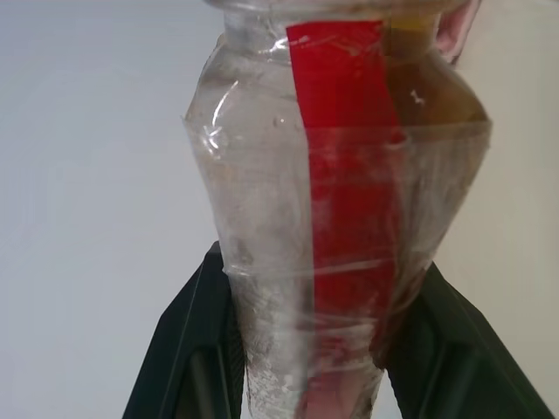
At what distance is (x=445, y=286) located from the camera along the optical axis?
7.0cm

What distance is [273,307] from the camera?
6.5 cm

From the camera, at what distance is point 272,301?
0.064 m

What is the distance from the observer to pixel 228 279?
0.231 feet

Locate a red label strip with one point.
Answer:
(344,174)

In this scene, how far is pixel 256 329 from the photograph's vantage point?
69 millimetres

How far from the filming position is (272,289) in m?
0.063

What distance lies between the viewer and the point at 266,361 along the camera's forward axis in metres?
0.073

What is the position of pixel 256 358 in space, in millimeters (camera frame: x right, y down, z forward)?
(-6, 32, 74)

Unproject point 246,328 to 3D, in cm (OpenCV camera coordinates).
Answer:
(-0.7, 2.4, 7.0)

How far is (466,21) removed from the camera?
1.239 feet

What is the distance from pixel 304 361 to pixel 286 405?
0.059 ft

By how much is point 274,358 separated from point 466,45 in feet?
1.419
